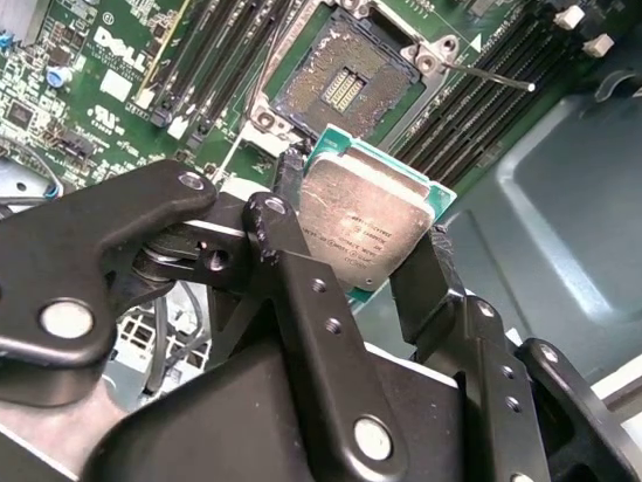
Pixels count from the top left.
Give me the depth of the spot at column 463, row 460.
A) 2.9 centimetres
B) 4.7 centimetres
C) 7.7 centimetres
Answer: C
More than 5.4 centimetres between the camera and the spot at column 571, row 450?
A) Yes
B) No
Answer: A
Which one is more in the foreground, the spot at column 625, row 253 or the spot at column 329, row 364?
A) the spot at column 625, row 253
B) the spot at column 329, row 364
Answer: B
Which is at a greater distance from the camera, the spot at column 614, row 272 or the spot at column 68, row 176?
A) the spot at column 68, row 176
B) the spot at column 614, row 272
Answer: A
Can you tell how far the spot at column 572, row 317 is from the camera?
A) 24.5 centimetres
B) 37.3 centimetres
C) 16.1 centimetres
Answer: C
